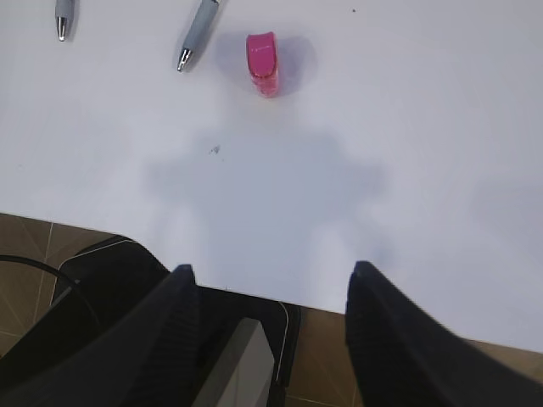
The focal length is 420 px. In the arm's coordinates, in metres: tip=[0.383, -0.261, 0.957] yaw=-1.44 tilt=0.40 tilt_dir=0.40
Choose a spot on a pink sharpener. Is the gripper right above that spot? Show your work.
Pink sharpener: pixel (263, 61)
Going straight down, the gripper lands at: (292, 214)
Offset right in the picture: about -0.017 m
Offset up in the picture: about 0.099 m
Picture right, in the arm's axes = (cos(yaw), sin(yaw)) = (cos(-1.44), sin(-1.44)) = (0.130, -0.991)
Picture up, in the arm's axes = (-sin(yaw), cos(yaw)) = (0.991, 0.130)
Move = offset right * picture right + offset up * picture up = -0.017 * (0.130, -0.991) + 0.099 * (0.991, 0.130) = (0.096, 0.030) m
New position = tip + move = (0.383, -0.261) + (0.096, 0.030) = (0.479, -0.231) m
Length of the move = sqrt(0.096^2 + 0.030^2) = 0.101 m
Lined up (within 0.02 m)? 0.101 >= 0.02, so no
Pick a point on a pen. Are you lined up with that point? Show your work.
Pen: pixel (191, 46)
Going straight down, the gripper lands at: (292, 214)
Offset right in the picture: about -0.071 m
Offset up in the picture: about 0.119 m
Picture right, in the arm's axes = (cos(yaw), sin(yaw)) = (cos(-1.44), sin(-1.44)) = (0.130, -0.991)
Picture up, in the arm's axes = (-sin(yaw), cos(yaw)) = (0.991, 0.130)
Move = offset right * picture right + offset up * picture up = -0.071 * (0.130, -0.991) + 0.119 * (0.991, 0.130) = (0.109, 0.086) m
New position = tip + move = (0.383, -0.261) + (0.109, 0.086) = (0.492, -0.175) m
Length of the move = sqrt(0.109^2 + 0.086^2) = 0.139 m
Lined up (within 0.02 m)? 0.139 >= 0.02, so no
